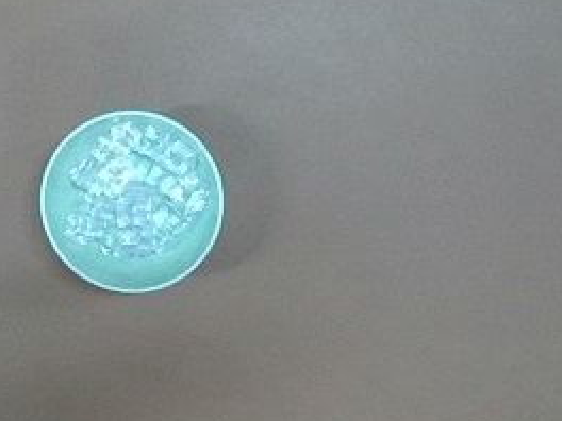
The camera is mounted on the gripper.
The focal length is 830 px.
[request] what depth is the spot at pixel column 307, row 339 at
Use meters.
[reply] 0.668 metres
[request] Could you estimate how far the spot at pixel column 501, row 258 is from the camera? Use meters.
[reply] 0.673 metres
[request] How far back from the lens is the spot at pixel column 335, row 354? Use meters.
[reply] 0.672 metres
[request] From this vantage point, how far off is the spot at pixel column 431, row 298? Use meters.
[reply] 0.672 metres
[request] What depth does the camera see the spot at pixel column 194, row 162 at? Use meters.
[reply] 0.614 metres
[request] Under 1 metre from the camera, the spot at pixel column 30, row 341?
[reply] Yes
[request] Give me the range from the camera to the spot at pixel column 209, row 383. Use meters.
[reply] 0.666 metres
